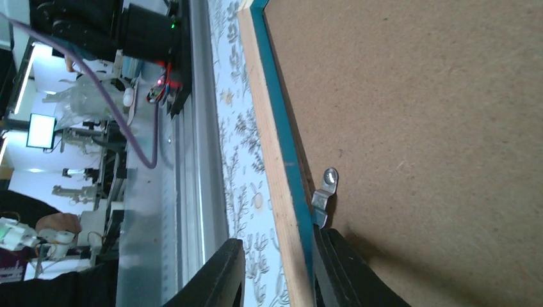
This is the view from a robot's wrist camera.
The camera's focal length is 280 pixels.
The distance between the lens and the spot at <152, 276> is 35.3 cm.
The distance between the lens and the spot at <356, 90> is 10.8 cm.
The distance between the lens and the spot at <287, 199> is 12.3 cm.
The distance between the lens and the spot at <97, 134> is 289.5 cm.
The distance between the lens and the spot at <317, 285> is 9.8 cm.
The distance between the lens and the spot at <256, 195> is 16.7 cm.
